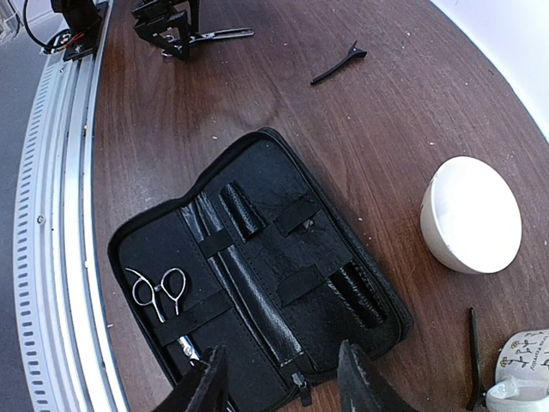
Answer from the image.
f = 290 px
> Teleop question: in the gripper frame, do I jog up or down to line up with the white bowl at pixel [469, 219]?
down
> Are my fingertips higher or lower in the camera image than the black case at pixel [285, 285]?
lower
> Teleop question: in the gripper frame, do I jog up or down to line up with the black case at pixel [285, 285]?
down
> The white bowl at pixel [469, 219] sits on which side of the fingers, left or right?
right
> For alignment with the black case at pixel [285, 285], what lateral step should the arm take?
3 mm to the right
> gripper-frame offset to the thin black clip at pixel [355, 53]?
110 mm to the right; 137 mm up; 372 mm forward
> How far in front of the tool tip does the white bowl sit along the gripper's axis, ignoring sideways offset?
around 182 mm
